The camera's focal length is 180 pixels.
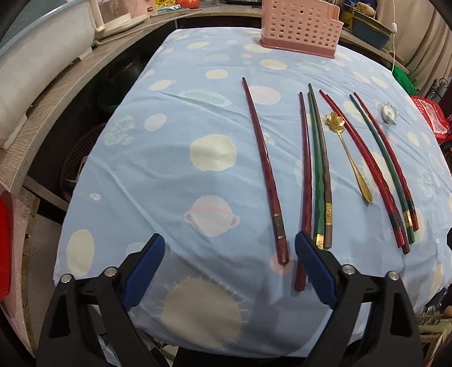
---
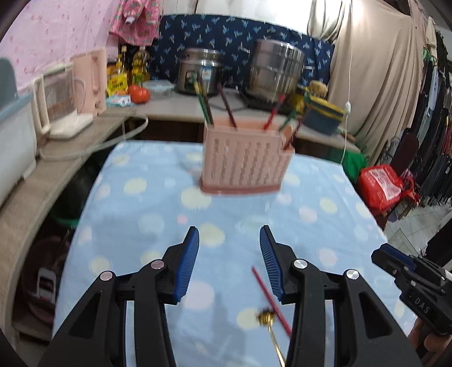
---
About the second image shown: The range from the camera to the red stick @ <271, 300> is 8.4 in.
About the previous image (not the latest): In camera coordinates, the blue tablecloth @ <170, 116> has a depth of 7.9 in.
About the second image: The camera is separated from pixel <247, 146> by 12.3 in.
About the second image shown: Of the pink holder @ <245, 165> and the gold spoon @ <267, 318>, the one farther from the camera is the pink holder.
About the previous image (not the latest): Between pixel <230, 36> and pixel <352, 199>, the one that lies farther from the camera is pixel <230, 36>.
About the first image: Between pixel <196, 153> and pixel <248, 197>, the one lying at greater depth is pixel <196, 153>.
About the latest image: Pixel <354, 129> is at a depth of 42.4 in.
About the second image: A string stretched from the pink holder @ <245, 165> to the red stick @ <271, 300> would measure 9.4 in.
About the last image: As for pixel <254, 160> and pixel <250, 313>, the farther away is pixel <254, 160>.
